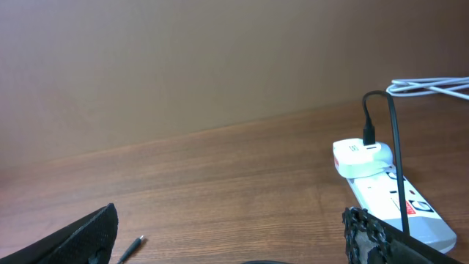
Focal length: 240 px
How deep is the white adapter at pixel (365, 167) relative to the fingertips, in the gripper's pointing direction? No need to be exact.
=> 19 cm.
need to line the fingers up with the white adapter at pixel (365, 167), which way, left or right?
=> Right.
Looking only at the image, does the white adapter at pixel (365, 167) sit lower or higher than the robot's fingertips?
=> Higher.
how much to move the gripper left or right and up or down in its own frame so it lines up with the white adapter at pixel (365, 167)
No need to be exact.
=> Right by 17 cm; down by 10 cm.
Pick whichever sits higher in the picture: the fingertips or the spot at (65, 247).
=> The fingertips.
